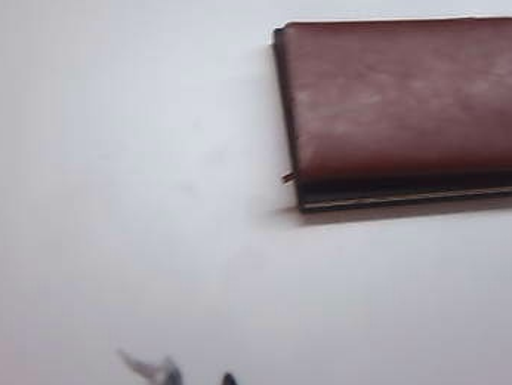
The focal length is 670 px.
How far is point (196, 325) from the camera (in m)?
0.517
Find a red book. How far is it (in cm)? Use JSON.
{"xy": [418, 99], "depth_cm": 57.0}
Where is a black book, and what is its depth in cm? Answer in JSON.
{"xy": [437, 194], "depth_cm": 56.1}
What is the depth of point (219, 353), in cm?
50.8
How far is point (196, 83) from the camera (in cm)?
61.5
